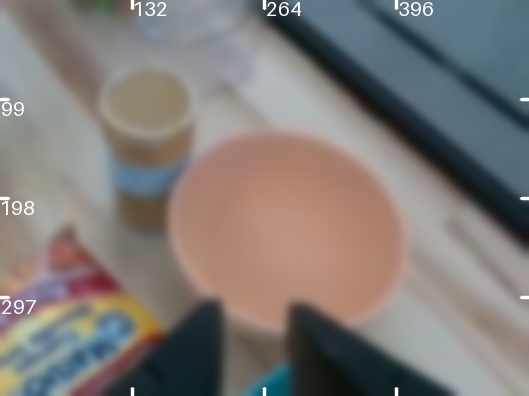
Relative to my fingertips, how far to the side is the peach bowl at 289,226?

right: 1.9 inches

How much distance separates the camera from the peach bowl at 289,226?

14.7 inches

